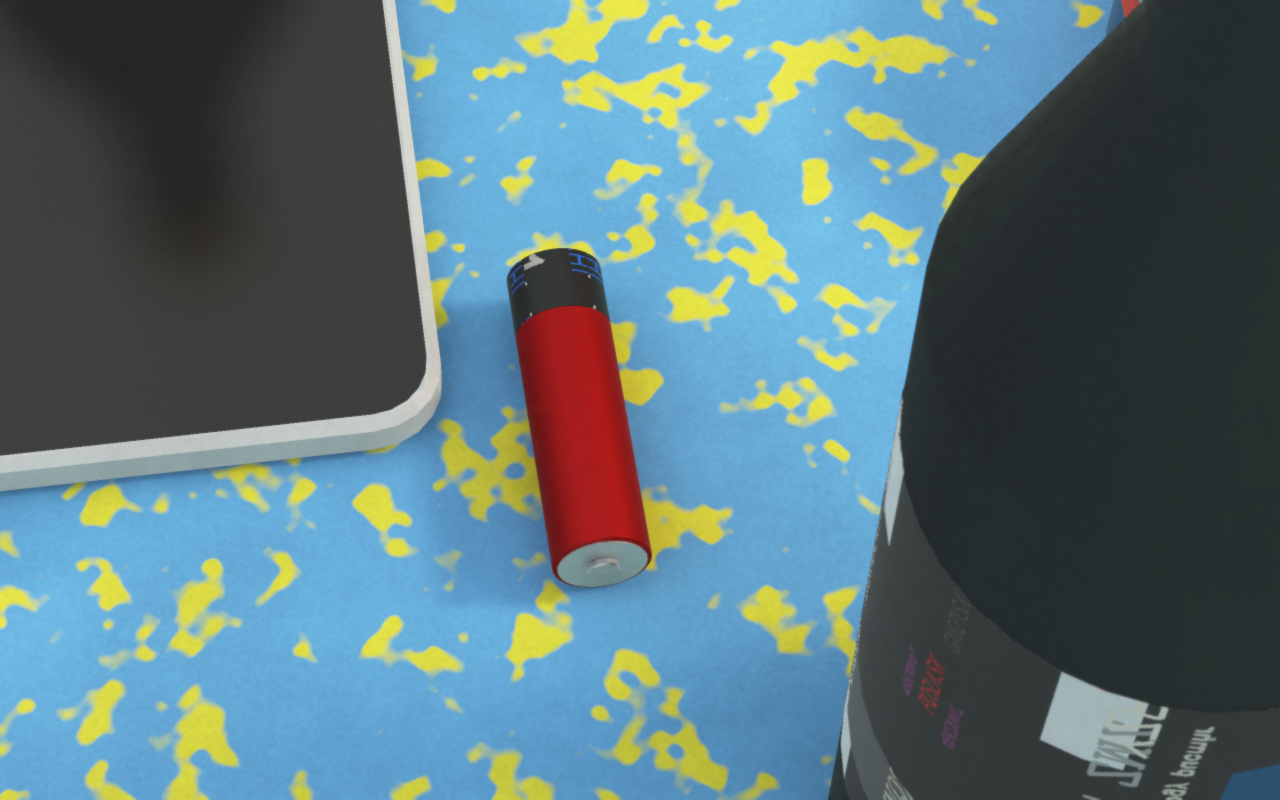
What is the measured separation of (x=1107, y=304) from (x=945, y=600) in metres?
0.05

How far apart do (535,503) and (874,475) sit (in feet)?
0.16

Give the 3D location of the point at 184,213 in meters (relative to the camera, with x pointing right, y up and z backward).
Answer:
(-0.069, 0.028, -0.442)

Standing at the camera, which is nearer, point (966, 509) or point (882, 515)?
point (966, 509)

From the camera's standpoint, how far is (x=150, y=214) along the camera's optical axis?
0.44 metres

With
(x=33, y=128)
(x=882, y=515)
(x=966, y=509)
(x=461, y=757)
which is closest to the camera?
(x=966, y=509)

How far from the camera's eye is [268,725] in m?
0.41

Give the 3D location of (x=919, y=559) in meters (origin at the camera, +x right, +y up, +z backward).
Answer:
(0.028, -0.016, -0.298)

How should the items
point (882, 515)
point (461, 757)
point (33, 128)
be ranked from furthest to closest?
point (33, 128) → point (461, 757) → point (882, 515)

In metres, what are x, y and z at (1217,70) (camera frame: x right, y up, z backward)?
(0.046, 0.026, -0.232)

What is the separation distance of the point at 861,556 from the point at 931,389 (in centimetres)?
14.7

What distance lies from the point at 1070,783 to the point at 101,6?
22.9 cm

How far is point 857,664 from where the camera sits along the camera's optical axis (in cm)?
34.3

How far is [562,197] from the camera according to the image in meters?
0.46

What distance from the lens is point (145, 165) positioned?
447mm

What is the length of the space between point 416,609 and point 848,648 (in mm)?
62

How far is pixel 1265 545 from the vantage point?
260 mm

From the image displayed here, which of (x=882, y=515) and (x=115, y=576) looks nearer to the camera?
(x=882, y=515)

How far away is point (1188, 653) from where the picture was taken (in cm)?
27.5

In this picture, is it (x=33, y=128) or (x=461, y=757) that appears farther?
(x=33, y=128)

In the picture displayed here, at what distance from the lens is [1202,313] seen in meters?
0.25

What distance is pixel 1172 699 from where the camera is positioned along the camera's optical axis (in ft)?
0.93

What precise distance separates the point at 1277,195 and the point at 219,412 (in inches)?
8.62
